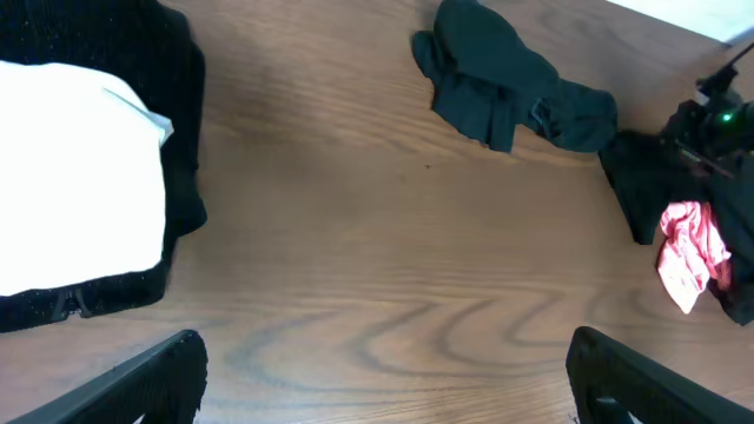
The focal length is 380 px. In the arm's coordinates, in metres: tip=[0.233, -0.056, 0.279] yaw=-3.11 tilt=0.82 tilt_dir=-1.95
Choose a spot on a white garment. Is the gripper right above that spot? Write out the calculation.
White garment: pixel (83, 134)
Going straight down, the gripper lands at: (252, 326)
Gap right in the picture ≈ -0.127 m
Gap up in the picture ≈ 0.119 m
Picture right, in the arm's axes = (cos(yaw), sin(yaw)) = (cos(-3.11), sin(-3.11)) = (-1.000, -0.032)
Picture up, in the arm's axes = (-sin(yaw), cos(yaw)) = (0.032, -1.000)
Move = gap right × picture right + gap up × picture up = -0.127 × (-1.000, -0.032) + 0.119 × (0.032, -1.000) = (0.131, -0.115) m
Goal = tip + move = (0.233, -0.056) + (0.131, -0.115) = (0.364, -0.171) m
Length of the move = √(0.131² + (-0.115)²) = 0.174 m
Lined up (within 0.02 m)? 0.174 ≥ 0.02, so no
